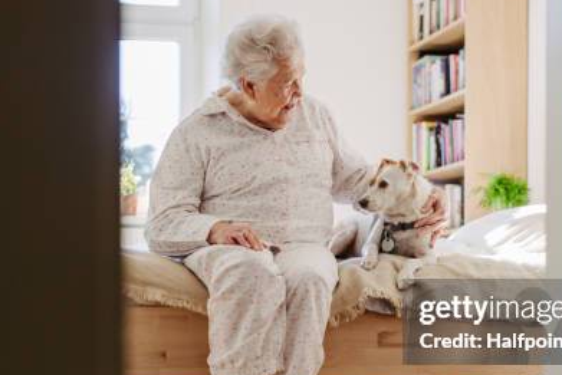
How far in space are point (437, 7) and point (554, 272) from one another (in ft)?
11.3

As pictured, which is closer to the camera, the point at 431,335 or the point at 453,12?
the point at 431,335

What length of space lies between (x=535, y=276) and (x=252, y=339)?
35.9 inches

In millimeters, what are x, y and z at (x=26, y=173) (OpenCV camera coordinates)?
(-86, -5, 367)

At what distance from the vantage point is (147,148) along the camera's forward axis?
5447 mm

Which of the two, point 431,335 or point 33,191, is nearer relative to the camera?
point 33,191

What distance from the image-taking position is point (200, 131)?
289 centimetres

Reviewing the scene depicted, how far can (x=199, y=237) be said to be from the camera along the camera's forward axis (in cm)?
279

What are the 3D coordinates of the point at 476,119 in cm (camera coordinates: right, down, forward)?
(85, -29, 465)

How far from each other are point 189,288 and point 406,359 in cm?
63

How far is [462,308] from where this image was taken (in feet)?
9.68

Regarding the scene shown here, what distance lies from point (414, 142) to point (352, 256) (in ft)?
7.06

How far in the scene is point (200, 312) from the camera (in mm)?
2823

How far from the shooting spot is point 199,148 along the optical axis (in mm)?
2875

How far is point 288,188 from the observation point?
289 centimetres

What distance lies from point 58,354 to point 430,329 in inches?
105

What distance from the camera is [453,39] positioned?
512 centimetres

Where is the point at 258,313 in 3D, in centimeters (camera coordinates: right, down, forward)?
(-5, 30, 256)

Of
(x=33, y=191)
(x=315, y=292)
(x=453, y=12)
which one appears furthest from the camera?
(x=453, y=12)

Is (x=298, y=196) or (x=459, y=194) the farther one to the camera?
(x=459, y=194)

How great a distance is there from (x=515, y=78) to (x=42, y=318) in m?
4.48

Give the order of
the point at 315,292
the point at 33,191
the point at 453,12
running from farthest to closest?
the point at 453,12, the point at 315,292, the point at 33,191

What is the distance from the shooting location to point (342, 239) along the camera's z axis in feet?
10.8
